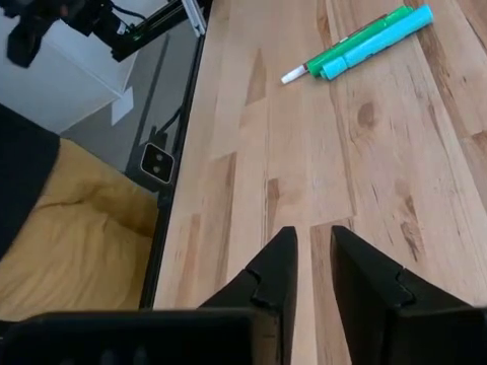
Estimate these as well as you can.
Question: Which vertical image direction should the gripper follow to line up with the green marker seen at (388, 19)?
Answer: Up

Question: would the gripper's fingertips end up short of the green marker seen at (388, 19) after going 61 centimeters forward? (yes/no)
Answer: No

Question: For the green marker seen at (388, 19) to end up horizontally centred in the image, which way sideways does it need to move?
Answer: Left

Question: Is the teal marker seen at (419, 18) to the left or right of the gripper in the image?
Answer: Right

